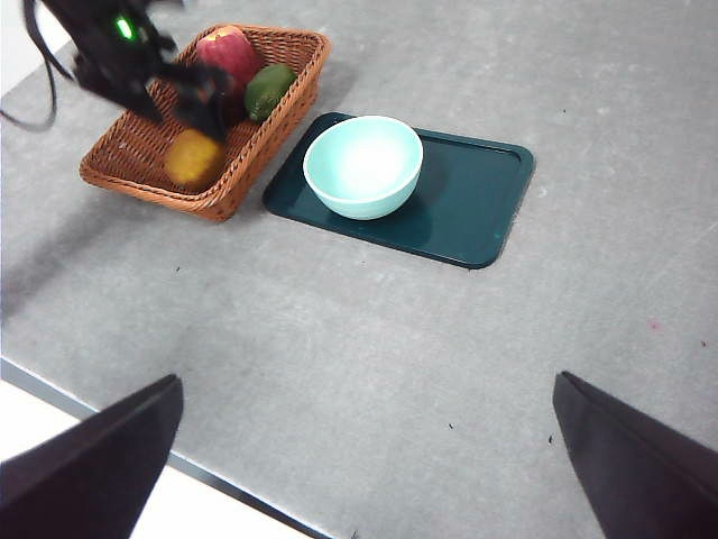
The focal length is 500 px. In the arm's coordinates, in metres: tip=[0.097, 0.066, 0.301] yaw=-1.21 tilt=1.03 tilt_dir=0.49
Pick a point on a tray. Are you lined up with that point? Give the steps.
Tray: pixel (471, 202)
Where the gripper would land, going straight down: below the picture
Gap right in the picture ≈ 0.051 m
Gap up in the picture ≈ 0.315 m
Picture right, in the arm's axes = (cos(yaw), sin(yaw)) = (cos(-1.21), sin(-1.21)) = (0.353, -0.936)
Picture up, in the arm's axes = (-sin(yaw), cos(yaw)) = (0.936, 0.353)
Move = gap right × picture right + gap up × picture up = 0.051 × (0.353, -0.936) + 0.315 × (0.936, 0.353) = (0.313, 0.063) m
Target = tip + move = (0.097, 0.066) + (0.313, 0.063) = (0.410, 0.129) m
Distance to move = √(0.313² + 0.063²) = 0.319 m
Lined up (within 0.02 m)? 0.319 ≥ 0.02, so no
